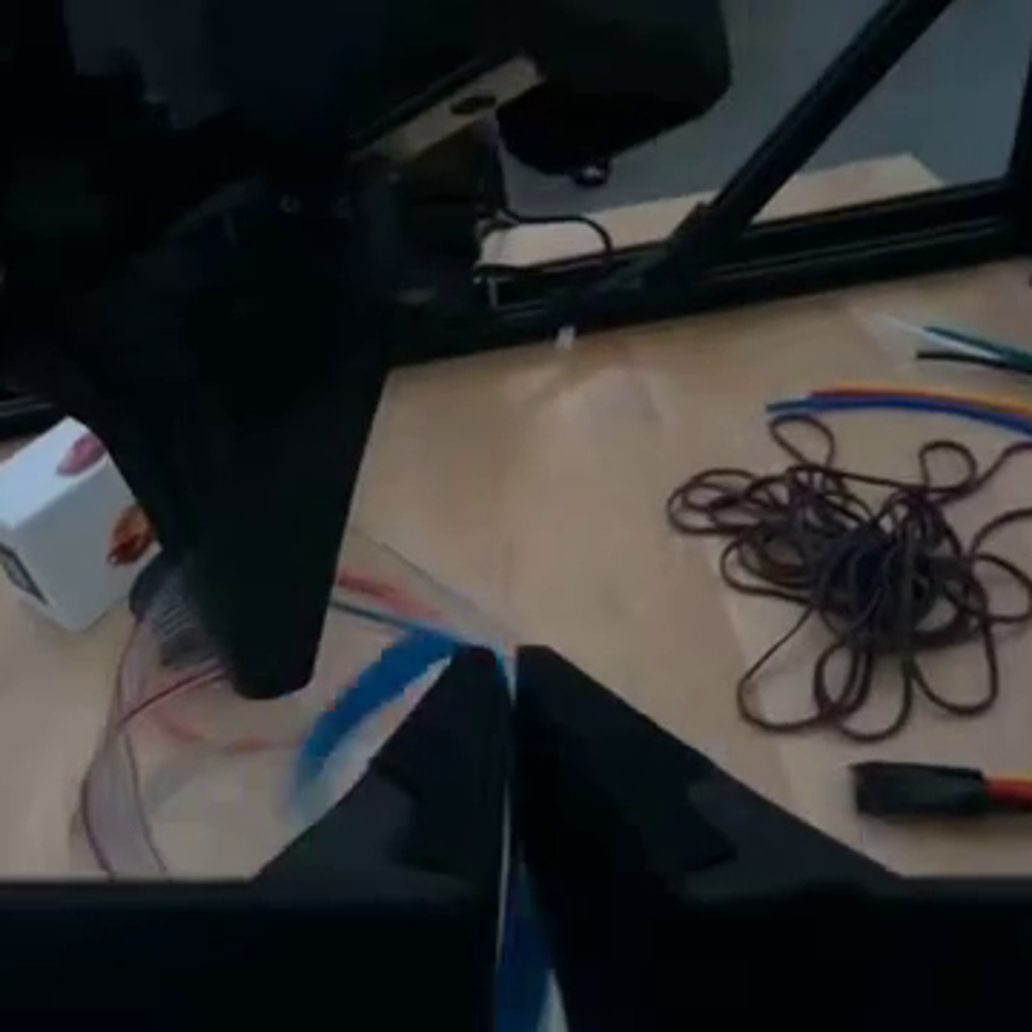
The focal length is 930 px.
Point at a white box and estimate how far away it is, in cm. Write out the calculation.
Position in the image: (55, 511)
Edge pixels: (16, 455), (113, 600)
Size in pixels = sqrt((113 - 16)^2 + (600 - 455)^2) = 174 px
Physical size ≈ 8.6 cm
Depth = focal length * physical size / size in pixels = 930 * 8.6 / 174 = 46.0 cm
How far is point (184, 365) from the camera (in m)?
0.15
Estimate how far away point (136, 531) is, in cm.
46.9
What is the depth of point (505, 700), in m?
0.09
